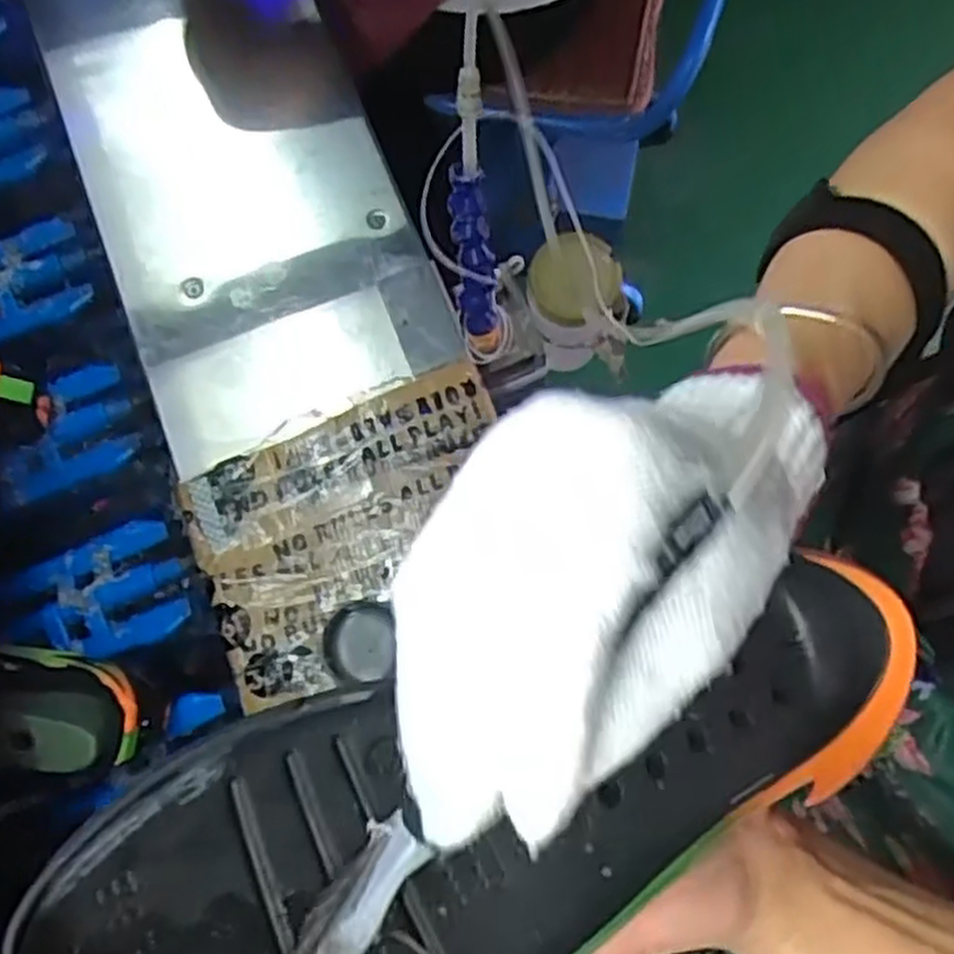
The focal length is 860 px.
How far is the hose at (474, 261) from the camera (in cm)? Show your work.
Endpoints: (461, 165), (479, 338)
Actual span ~ 12.1 cm
Span in the image = sqrt((479 - 461)**2 + (338 - 165)**2) = 174 px
Distance = focal length * actual span / span in the image = 860 * 12.1 / 174 = 59.8 cm
